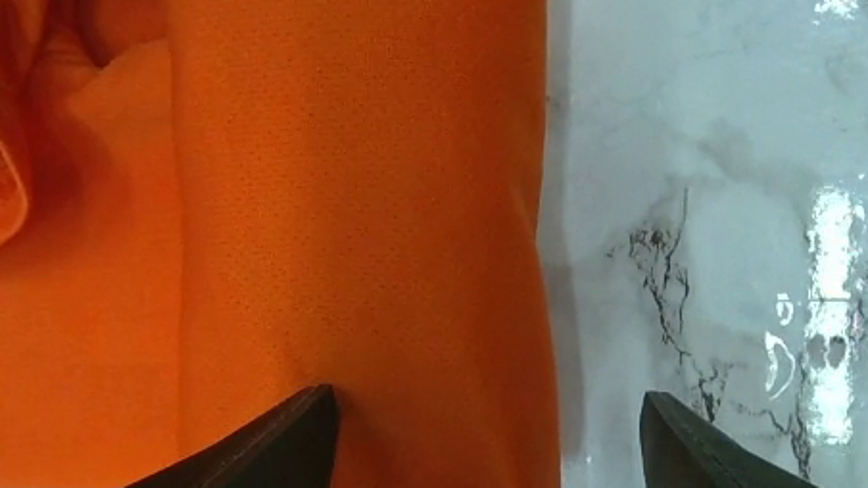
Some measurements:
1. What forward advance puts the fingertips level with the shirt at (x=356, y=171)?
Approximately 1.1 inches
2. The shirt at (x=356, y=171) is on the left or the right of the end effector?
Left
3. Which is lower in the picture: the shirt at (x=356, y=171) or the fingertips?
The fingertips
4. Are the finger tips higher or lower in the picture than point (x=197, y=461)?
Higher
